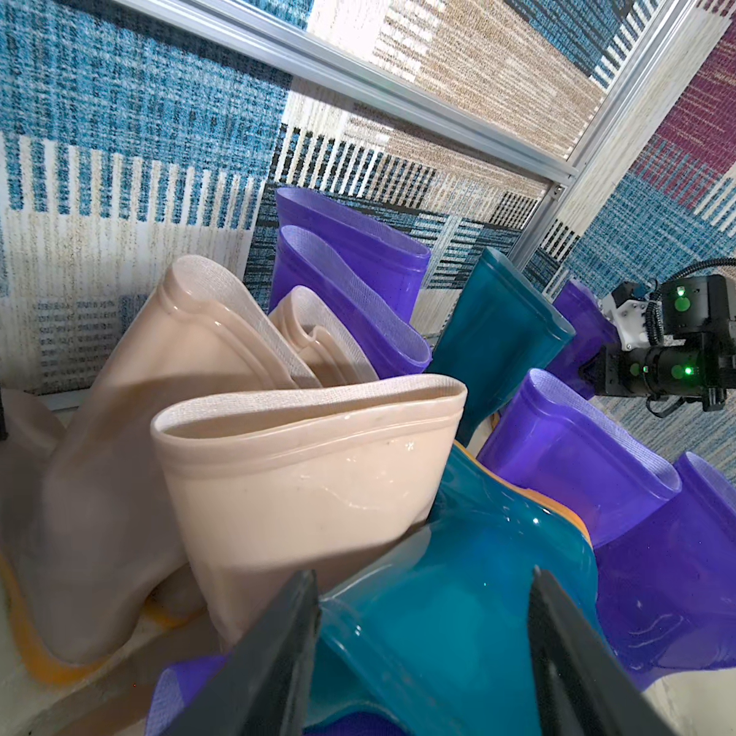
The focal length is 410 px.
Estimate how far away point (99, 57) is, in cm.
30.4
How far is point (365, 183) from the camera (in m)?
0.539
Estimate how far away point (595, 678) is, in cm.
6.3
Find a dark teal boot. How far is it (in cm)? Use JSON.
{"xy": [429, 638], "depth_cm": 17.7}
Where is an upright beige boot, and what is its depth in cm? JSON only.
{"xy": [302, 472], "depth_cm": 20.2}
